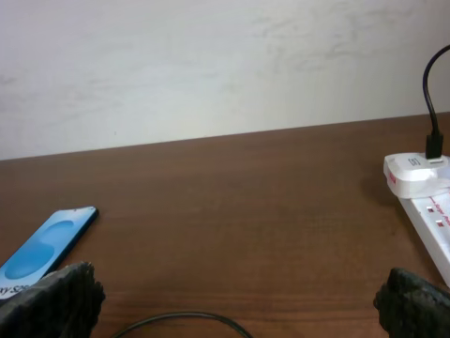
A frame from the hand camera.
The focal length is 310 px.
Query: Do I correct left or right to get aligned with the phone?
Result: Left!
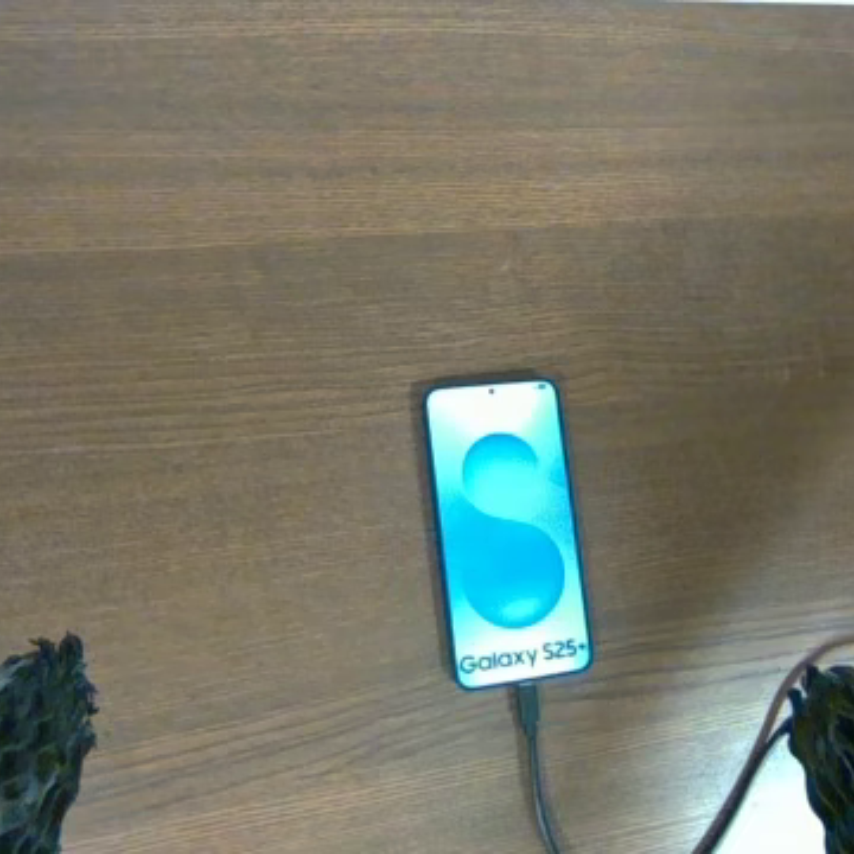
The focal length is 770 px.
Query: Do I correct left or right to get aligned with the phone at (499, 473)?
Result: Right!
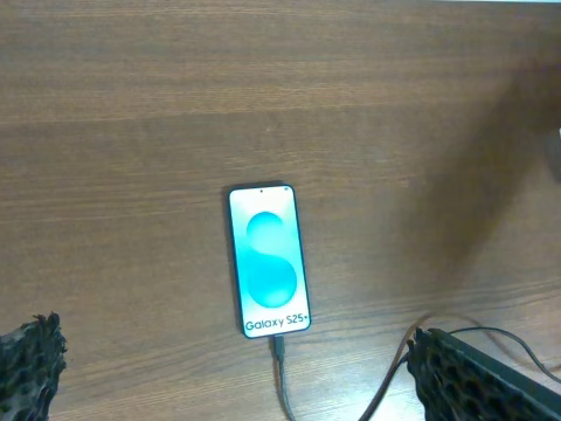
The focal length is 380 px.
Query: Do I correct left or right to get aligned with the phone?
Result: Right!
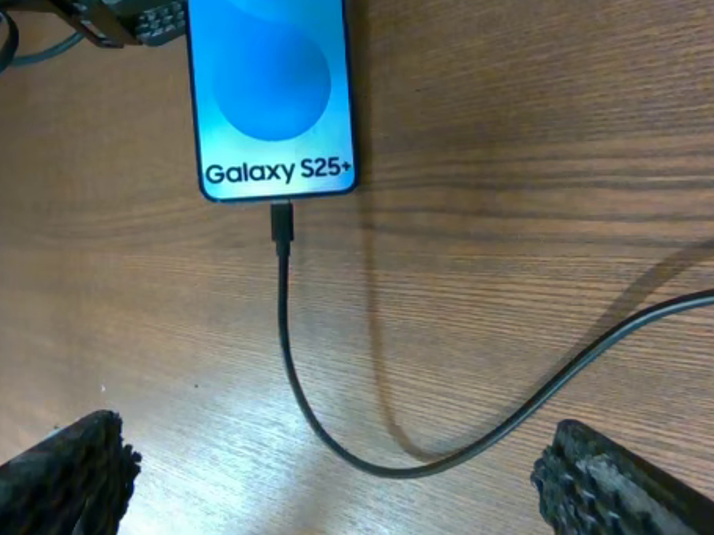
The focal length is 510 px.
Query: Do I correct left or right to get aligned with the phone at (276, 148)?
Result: Left!
